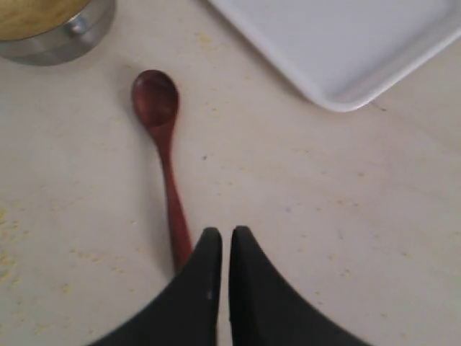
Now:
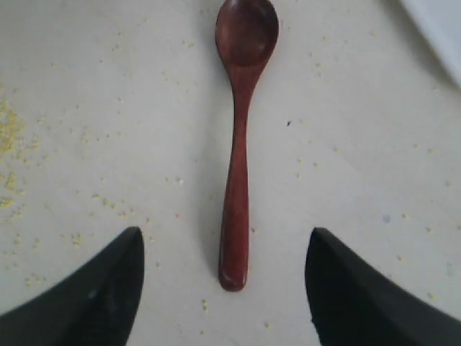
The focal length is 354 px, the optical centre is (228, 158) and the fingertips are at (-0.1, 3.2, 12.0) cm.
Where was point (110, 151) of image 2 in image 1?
[75, 214]
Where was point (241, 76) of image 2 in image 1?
[160, 133]
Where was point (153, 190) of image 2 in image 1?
[115, 235]
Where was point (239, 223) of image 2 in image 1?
[183, 241]
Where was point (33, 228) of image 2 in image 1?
[30, 288]
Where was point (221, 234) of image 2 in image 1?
[171, 252]
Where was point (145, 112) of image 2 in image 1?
[95, 178]
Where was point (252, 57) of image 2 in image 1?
[163, 117]
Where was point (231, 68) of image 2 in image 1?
[151, 129]
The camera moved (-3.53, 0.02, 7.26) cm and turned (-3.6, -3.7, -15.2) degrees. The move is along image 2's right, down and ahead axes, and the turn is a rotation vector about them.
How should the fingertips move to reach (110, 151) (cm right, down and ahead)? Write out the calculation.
In image 1: (75, 214)
Lens distortion: small, but the parallax is too slight for a reliable depth
Depth ≈ 21.4 cm
Right of the camera = (x - centre x) * depth / focal length = (110 - 228) * 21.4 / 354 = -7.1 cm
Down from the camera = (y - centre y) * depth / focal length = (151 - 158) * 21.4 / 354 = -0.4 cm
Offset = (right, down, depth) - fingertips = (-7.1, -0.4, 21.4) - (-0.1, 3.2, 12.0) = (-7.0, -3.6, 9.4) cm
If I closed now, would that point be between the fingertips? no
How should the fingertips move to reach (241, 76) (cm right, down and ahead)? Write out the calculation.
In image 1: (160, 133)
Lens distortion: small
With the camera's turn undone = (160, 133) rotated by (3.6, 3.7, 15.2) degrees = (195, 97)
Shift in x = 195 - 241 = -46 px
Pixels from centre = 195 - 228 = -33 px
Depth = (focal length * move right - pixels from centre * move ahead) / shift = (354 * (-3.53) - (-33) * 7.26) / (-46) = (-1249.62 - (-239.58)) / (-46) = -1010.04 / (-46) = 22.0 cm
Right of the camera = (x - centre x) * depth / focal length = (241 - 228) * 22.0 / 354 = 0.8 cm
Down from the camera = (y - centre y) * depth / focal length = (76 - 158) * 22.0 / 354 = -5.1 cm
Offset = (right, down, depth) - fingertips = (0.8, -5.1, 22.0) - (-0.1, 3.2, 12.0) = (0.9, -8.3, 10.0) cm
If I closed now, would that point be between the fingertips? no
